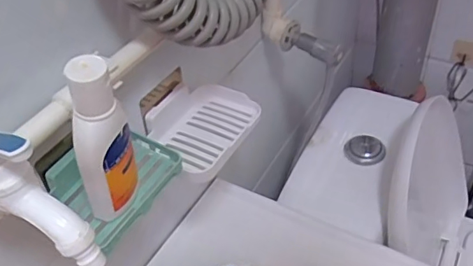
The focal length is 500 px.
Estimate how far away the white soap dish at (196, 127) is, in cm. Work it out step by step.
Edge pixels: (183, 171), (254, 101)
Real span: about 11.5 cm
Span in pixels = sqrt((254 - 183)^2 + (171 - 101)^2) = 100 px
Distance = focal length * real span / span in pixels = 500 * 11.5 / 100 = 57.5 cm
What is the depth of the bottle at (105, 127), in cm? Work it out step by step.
Edge pixels: (84, 55), (117, 216)
Real span: about 13.2 cm
Span in pixels = sqrt((117 - 84)^2 + (216 - 55)^2) = 164 px
Distance = focal length * real span / span in pixels = 500 * 13.2 / 164 = 40.2 cm
